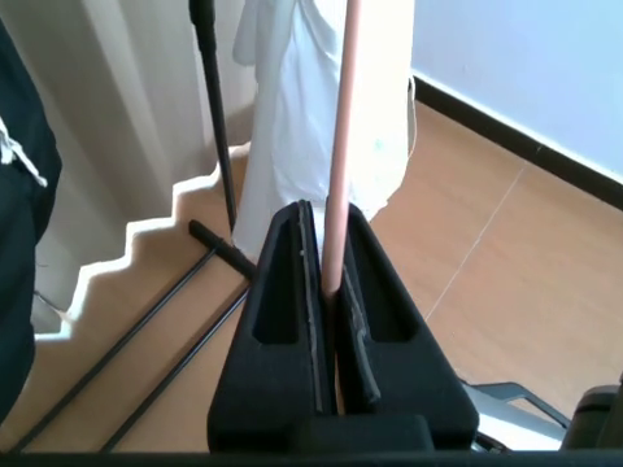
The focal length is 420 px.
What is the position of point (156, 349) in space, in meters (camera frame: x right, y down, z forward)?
(-0.434, 0.326, 1.156)

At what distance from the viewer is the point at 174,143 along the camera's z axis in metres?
1.223

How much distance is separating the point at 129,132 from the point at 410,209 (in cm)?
88.0

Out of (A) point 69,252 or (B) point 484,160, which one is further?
(B) point 484,160

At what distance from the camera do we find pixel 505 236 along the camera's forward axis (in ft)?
4.469

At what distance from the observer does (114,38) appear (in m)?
0.815

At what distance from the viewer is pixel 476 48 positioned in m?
1.411

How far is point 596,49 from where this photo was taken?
47.59 inches

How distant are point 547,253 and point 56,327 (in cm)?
145.2

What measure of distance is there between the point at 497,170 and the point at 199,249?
1059 mm

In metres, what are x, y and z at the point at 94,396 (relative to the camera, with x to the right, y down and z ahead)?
(-0.578, 0.434, 1.083)

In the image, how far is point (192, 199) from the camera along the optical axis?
1.406 m

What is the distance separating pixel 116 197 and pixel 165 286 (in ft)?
0.973

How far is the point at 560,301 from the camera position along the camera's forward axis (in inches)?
49.24

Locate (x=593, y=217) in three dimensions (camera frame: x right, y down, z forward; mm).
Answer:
(909, -52, 1416)

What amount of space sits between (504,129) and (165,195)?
46.17 inches

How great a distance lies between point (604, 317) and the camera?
48.53 inches

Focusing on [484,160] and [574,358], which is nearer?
[574,358]

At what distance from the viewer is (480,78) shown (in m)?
1.481

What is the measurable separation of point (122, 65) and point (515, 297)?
1.190 metres

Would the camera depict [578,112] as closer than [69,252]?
No
